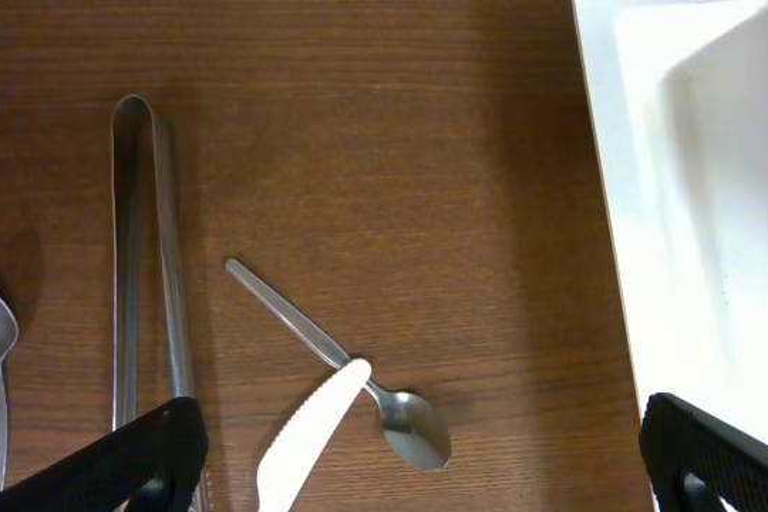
Align with the white knife at x=312, y=435: left or right?
[1] left
[2] right
[1]
Along the direction of approach, how far does the white knife at x=312, y=435 lie ahead of the tips?
[1] 4.7 centimeters
[2] 8.8 centimeters
[3] 1.3 centimeters
[4] 2.5 centimeters
[2]
Measure how far the white knife at x=312, y=435 sits above or below the gripper's centerline in the wrist view.
[1] 10.0 centimeters down
[2] 10.0 centimeters up
[1]
